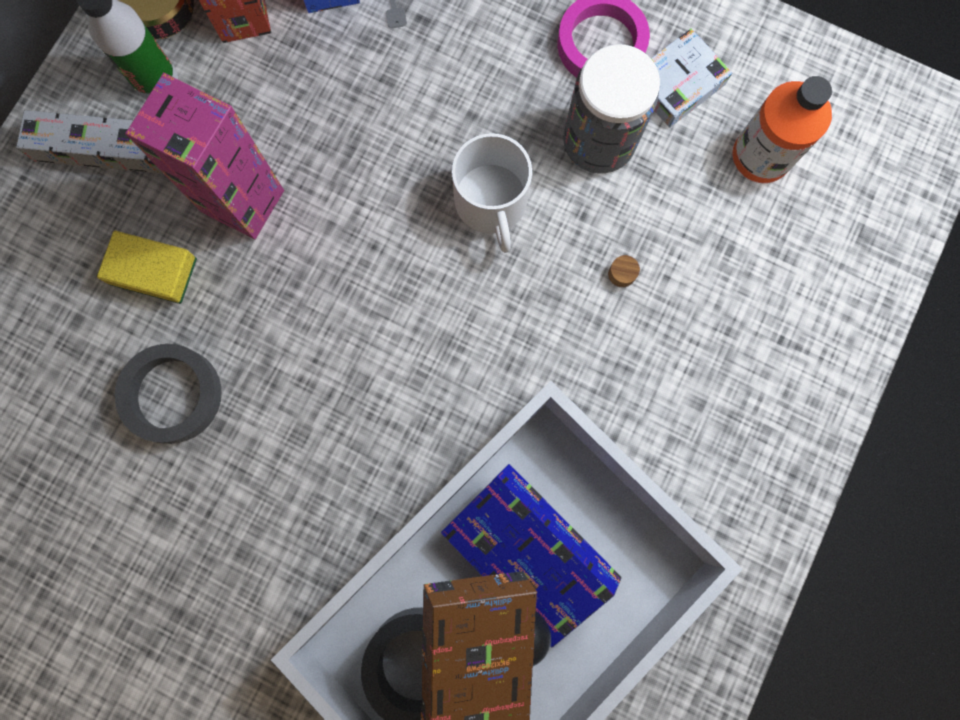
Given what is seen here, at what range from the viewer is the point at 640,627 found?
0.826 metres

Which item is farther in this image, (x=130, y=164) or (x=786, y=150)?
(x=130, y=164)

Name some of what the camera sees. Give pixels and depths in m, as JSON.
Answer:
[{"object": "box", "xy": [81, 142], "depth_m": 0.877}]

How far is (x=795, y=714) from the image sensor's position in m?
1.703

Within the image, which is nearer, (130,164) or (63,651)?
(63,651)

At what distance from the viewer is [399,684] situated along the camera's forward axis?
816 mm

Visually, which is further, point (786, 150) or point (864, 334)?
point (864, 334)

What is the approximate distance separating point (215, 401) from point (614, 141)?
505mm

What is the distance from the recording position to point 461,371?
874mm

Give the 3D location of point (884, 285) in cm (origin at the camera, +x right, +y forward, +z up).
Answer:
(45.6, 89.3, 8.4)

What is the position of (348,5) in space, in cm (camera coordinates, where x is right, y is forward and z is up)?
(-15.7, 94.7, 42.4)

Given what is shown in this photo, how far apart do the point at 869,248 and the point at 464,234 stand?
461 mm

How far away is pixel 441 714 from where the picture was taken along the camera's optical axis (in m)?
0.687

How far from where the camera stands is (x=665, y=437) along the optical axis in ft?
2.831

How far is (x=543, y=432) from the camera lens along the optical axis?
860mm

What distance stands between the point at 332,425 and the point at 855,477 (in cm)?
138.4

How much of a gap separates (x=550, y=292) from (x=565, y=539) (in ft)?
0.910

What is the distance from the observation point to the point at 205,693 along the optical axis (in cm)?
81.6
